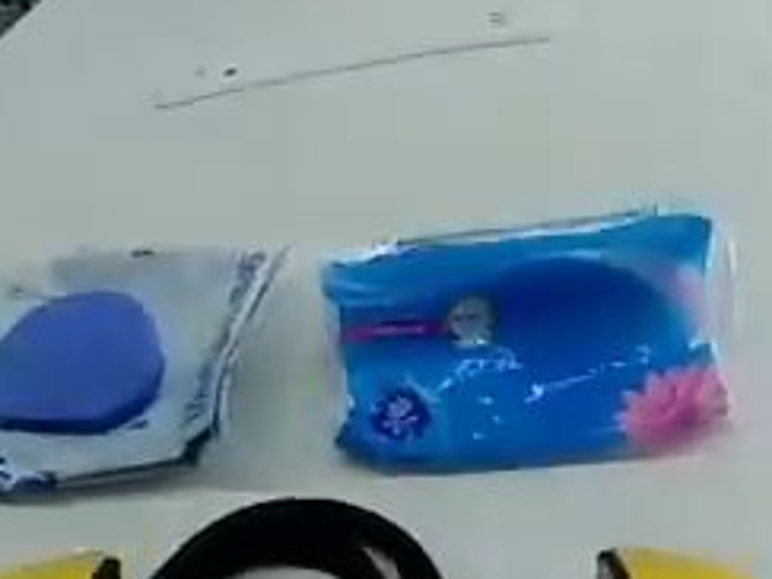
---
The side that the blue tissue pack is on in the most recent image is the right.
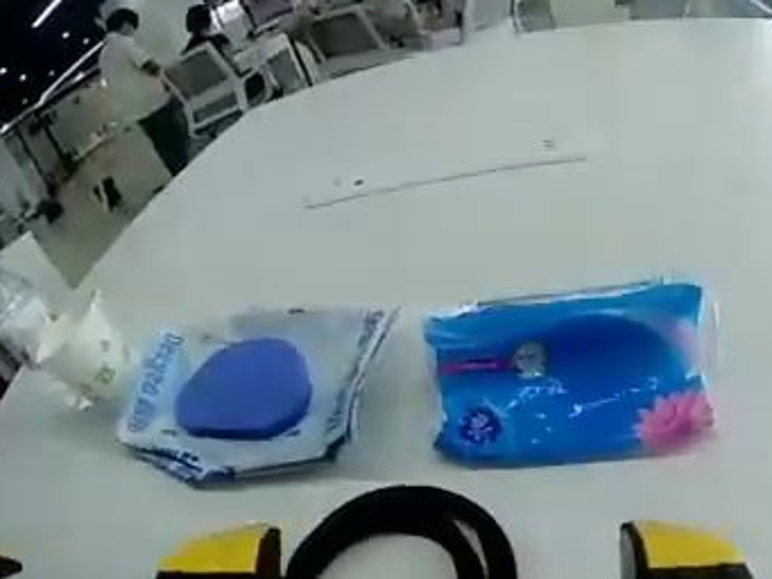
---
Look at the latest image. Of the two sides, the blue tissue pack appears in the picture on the right.
